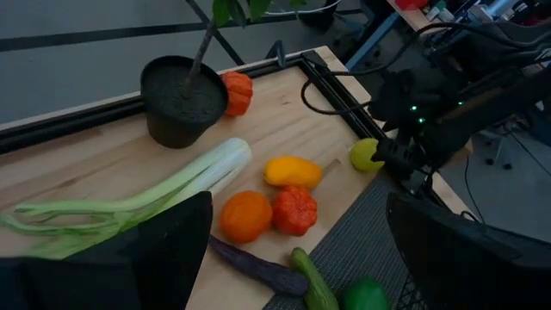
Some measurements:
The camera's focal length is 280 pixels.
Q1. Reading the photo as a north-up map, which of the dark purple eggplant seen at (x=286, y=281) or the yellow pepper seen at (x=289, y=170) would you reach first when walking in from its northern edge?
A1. The yellow pepper.

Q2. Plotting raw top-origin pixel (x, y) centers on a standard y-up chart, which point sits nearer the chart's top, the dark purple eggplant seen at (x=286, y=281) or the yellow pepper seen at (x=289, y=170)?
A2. The dark purple eggplant.

